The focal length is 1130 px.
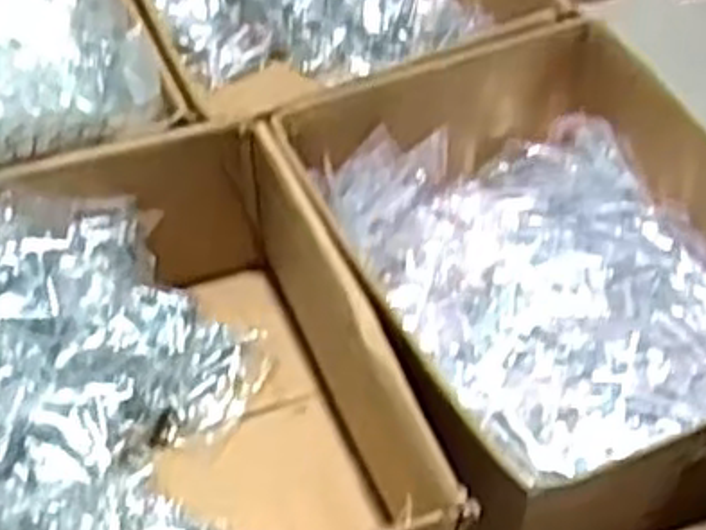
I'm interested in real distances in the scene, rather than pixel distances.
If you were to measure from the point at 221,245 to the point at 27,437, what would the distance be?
0.205 m

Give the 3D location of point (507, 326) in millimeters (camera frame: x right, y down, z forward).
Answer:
(98, 39, 711)

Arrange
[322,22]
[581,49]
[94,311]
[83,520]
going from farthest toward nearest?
[322,22]
[581,49]
[94,311]
[83,520]

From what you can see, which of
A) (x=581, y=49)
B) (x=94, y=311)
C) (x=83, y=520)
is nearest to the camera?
(x=83, y=520)

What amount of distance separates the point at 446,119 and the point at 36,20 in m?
0.308

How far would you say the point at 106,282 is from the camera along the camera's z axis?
0.693 m

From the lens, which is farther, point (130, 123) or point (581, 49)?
point (581, 49)

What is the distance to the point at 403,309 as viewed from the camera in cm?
72.9

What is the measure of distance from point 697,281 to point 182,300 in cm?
33.1

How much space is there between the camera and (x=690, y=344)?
68.3 centimetres

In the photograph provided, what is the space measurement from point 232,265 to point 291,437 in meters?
0.138

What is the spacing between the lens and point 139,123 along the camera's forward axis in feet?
2.361

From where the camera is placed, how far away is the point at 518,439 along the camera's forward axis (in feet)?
2.145

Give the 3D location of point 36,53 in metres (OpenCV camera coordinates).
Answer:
(-0.216, -0.144, 0.854)

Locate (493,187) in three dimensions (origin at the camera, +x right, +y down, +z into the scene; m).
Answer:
(0.100, -0.054, 0.804)

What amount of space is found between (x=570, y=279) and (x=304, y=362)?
0.588ft

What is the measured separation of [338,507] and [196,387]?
0.124 metres

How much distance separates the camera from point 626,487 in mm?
557

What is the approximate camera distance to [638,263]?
0.741 m

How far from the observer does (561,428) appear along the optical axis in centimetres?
66.1

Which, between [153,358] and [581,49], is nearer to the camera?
[153,358]

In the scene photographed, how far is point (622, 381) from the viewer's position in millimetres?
670
